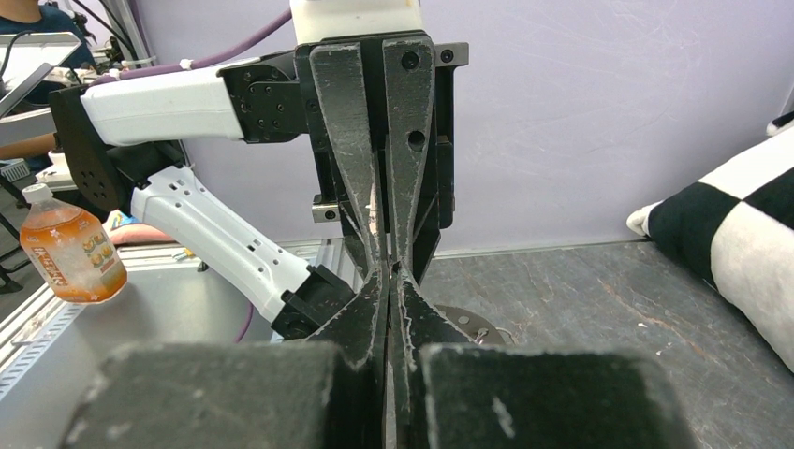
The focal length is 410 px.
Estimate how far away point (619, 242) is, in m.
0.728
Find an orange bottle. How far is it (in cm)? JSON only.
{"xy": [65, 240], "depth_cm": 59.6}
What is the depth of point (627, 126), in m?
0.669
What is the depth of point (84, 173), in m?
0.402
